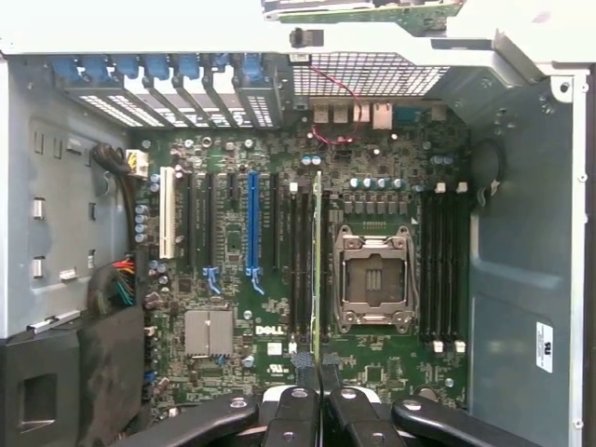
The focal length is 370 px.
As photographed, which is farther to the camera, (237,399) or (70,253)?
(70,253)

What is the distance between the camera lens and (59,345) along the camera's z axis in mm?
230

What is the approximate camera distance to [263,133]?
0.354 metres

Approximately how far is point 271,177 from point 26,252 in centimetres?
19.7

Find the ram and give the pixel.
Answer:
[317,252]

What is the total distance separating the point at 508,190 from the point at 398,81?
123 mm

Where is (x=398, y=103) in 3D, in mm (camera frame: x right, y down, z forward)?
(90, -110, 325)

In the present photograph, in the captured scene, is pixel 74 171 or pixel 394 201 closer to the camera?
pixel 74 171

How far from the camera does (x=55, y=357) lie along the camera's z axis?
0.228m

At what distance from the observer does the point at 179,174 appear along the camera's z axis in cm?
34.4

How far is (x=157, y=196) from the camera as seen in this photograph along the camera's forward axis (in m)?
0.353

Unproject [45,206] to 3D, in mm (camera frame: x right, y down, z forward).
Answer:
(-168, -14, 242)

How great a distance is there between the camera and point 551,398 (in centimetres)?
23.1

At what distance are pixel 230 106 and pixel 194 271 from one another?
0.526 feet

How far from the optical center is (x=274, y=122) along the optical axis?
329mm

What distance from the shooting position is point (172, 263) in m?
0.355

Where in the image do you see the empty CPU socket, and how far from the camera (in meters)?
(368, 280), 0.350 meters

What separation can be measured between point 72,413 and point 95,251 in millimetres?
123

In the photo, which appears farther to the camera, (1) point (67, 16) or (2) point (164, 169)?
(2) point (164, 169)
